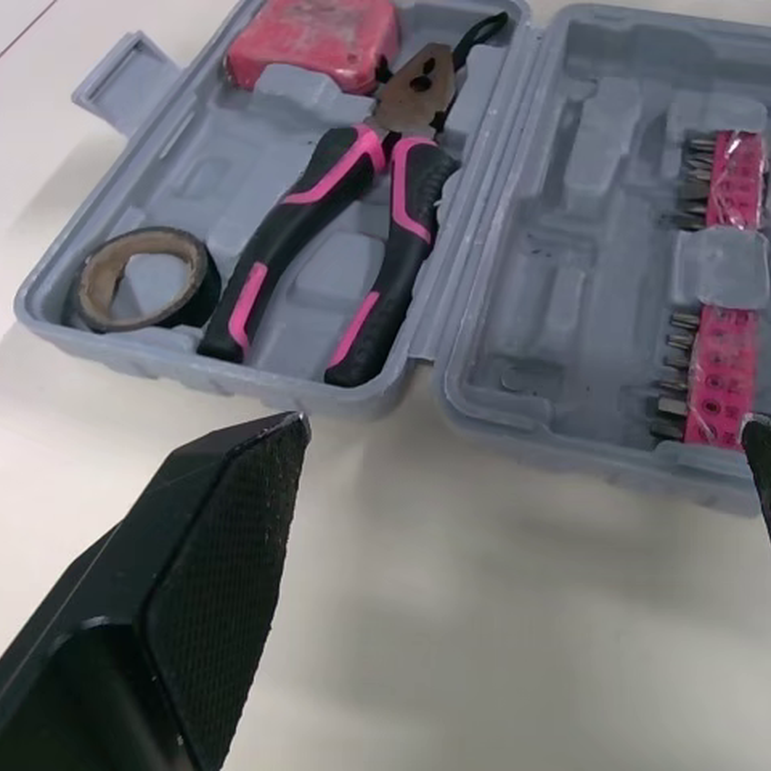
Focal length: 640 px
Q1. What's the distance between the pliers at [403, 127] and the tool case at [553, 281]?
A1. 8.2 cm

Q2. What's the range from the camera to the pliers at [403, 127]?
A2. 22.7 cm

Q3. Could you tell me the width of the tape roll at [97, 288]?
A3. 4.4 cm

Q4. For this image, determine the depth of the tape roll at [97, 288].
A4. 19.9 cm

